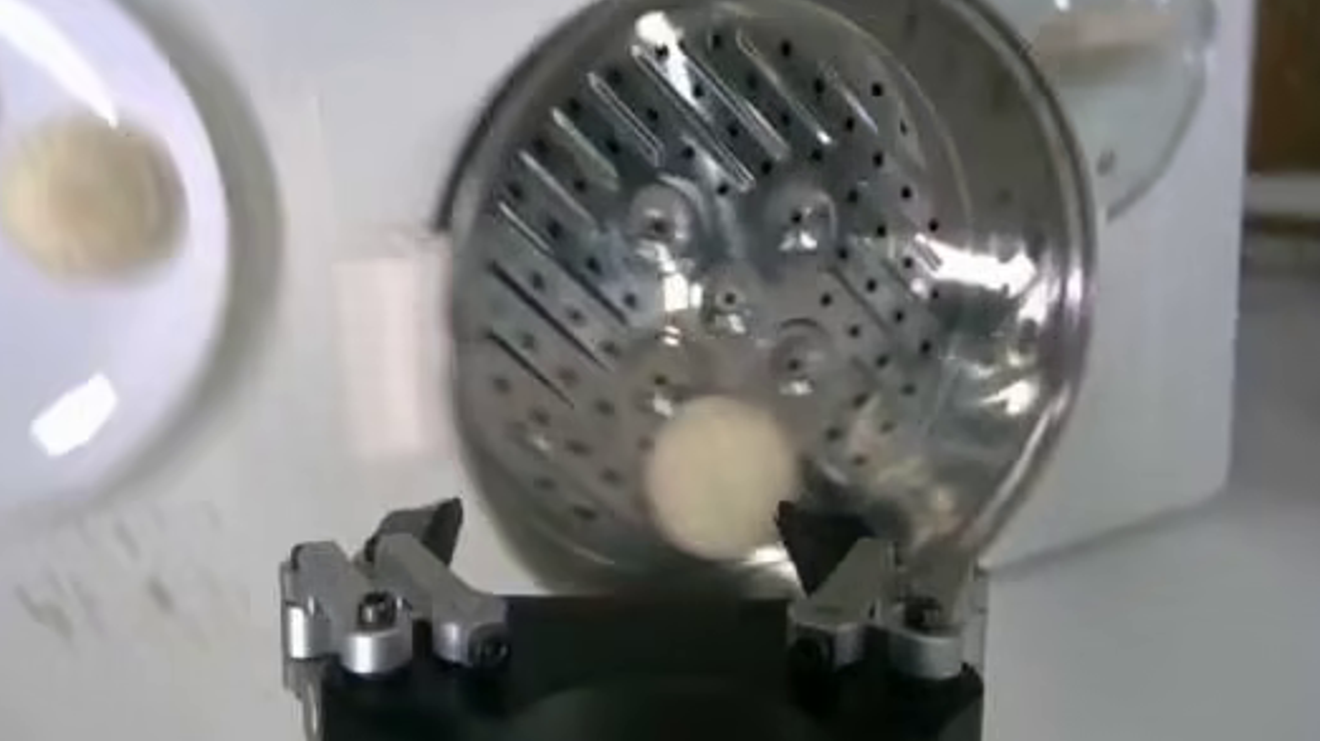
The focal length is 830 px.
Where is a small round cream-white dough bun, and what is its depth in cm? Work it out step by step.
Pixel: (87, 190)
Opposite edges: (91, 115), (91, 279)
Apparent span = 279 − 115 = 164 px
True span ≈ 8.7 cm
Depth = focal length × true span / apparent span = 830 × 8.7 / 164 = 44.0 cm
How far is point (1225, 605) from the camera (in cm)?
54.8
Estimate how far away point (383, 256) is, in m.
0.49
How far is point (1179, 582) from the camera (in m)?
0.58
